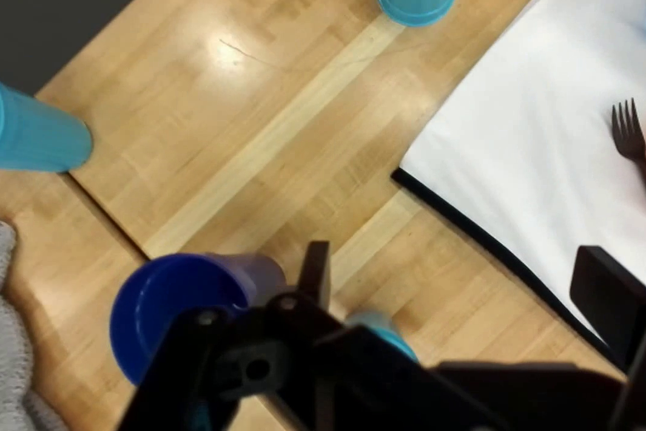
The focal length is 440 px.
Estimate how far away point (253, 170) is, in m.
0.419
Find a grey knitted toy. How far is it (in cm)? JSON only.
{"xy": [17, 411], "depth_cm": 38.0}
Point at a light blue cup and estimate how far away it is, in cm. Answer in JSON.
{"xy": [406, 13], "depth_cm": 40.2}
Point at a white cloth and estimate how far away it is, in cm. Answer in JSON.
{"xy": [514, 155], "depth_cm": 41.0}
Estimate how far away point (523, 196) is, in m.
0.408
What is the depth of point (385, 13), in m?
0.419
